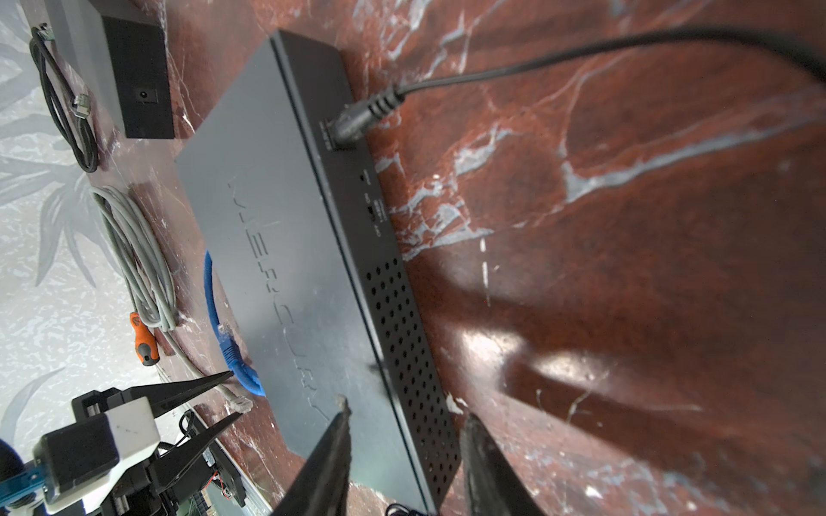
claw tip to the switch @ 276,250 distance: 0.075m
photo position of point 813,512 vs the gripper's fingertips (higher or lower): lower
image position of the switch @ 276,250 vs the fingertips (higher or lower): higher
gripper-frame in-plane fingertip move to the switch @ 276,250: 0.048m left; 0.040m up
